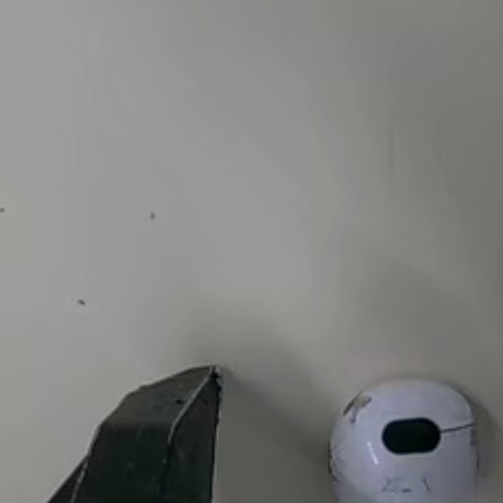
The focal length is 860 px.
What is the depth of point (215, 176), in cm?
10.0
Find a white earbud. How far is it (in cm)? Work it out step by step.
Location: (405, 434)
Edges: (340, 500), (462, 500)
Size in the image = 462 - 340 = 122 px
Actual size ≈ 1.5 cm
Distance = focal length · actual size / size in the image = 860 · 1.5 / 122 = 10.6 cm
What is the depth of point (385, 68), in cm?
9.6
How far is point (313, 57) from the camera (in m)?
0.097
